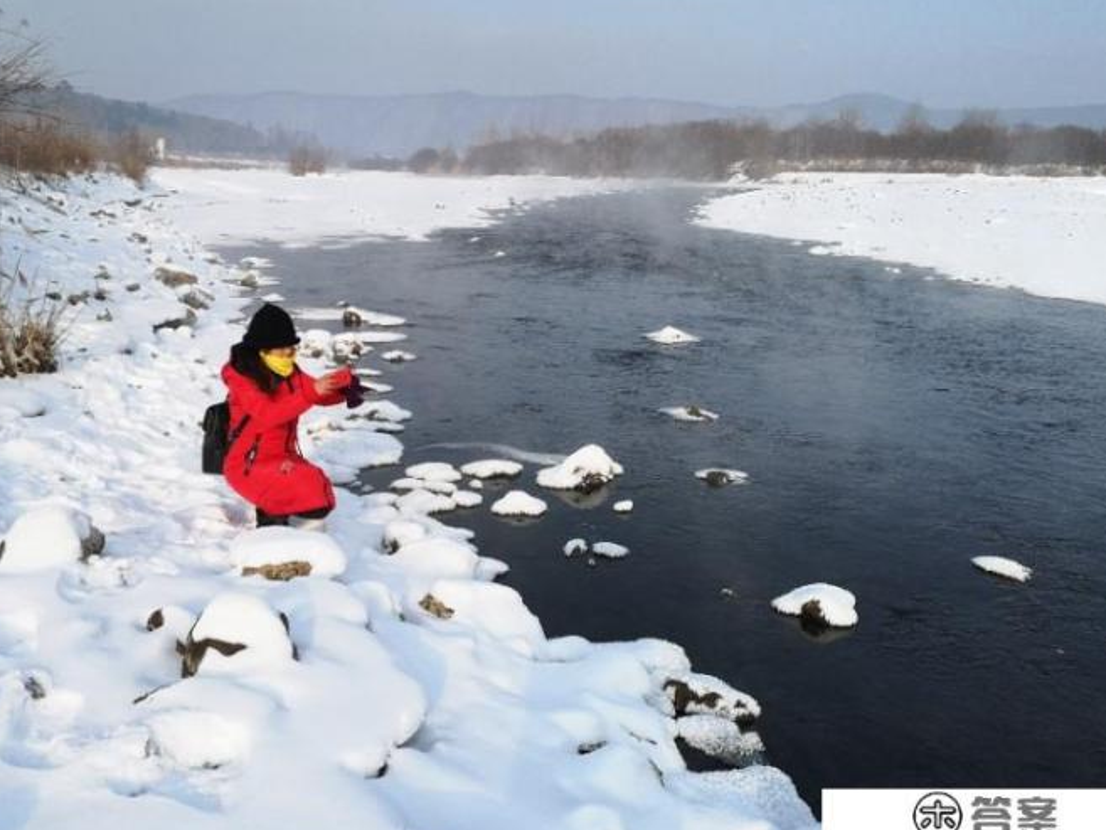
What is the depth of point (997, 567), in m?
5.996
